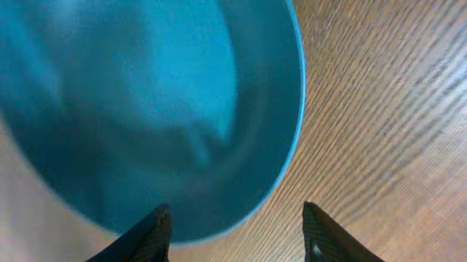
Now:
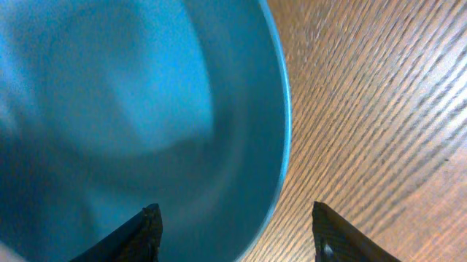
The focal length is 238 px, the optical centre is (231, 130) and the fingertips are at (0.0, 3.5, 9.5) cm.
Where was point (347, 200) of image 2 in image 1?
[352, 169]
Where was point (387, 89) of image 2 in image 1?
[389, 69]
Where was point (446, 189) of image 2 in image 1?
[440, 158]
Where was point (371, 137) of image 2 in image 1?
[374, 112]
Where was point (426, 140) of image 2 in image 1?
[423, 114]
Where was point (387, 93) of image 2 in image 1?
[388, 73]
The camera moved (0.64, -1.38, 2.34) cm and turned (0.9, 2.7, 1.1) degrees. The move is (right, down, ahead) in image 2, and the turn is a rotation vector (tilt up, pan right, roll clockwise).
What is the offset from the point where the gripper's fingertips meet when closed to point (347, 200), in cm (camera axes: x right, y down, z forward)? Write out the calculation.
Match in image 1: (352, 169)
Lens distortion: small
With the camera's turn undone = (352, 169) rotated by (-0.9, -2.7, -1.1) degrees = (339, 170)
Parallax in y = 170 - 200 = -30 px
Pixels from centre = 170 - 130 = 40 px
Depth = (focal length * move down - pixels from centre * move ahead) / parallax = (238 * (-1.38) - 40 * 2.34) / (-30) = (-328.44 - 93.6) / (-30) = -422.04 / (-30) = 14.1 cm
Right of the camera = (x - centre x) * depth / focal length = (347 - 231) * 14.1 / 238 = 6.9 cm
Down from the camera = (y - centre y) * depth / focal length = (200 - 130) * 14.1 / 238 = 4.1 cm
From the fingertips = (right, down, depth) - fingertips = (6.9, 4.1, 14.1) - (0.0, 3.5, 9.5) = (6.9, 0.6, 4.6) cm
Between the fingers? no
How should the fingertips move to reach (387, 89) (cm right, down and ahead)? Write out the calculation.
Match in image 1: (389, 69)
Lens distortion: small
With the camera's turn undone = (389, 69) rotated by (-0.9, -2.7, -1.1) degrees = (372, 72)
Parallax in y = 72 - 89 = -17 px
Pixels from centre = 72 - 130 = -58 px
Depth = (focal length * move down - pixels from centre * move ahead) / parallax = (238 * (-1.38) - (-58) * 2.34) / (-17) = (-328.44 - (-135.72)) / (-17) = -192.72 / (-17) = 11.3 cm
Right of the camera = (x - centre x) * depth / focal length = (387 - 231) * 11.3 / 238 = 7.4 cm
Down from the camera = (y - centre y) * depth / focal length = (89 - 130) * 11.3 / 238 = -1.9 cm
From the fingertips = (right, down, depth) - fingertips = (7.4, -1.9, 11.3) - (0.0, 3.5, 9.5) = (7.4, -5.4, 1.8) cm
Between the fingers? no
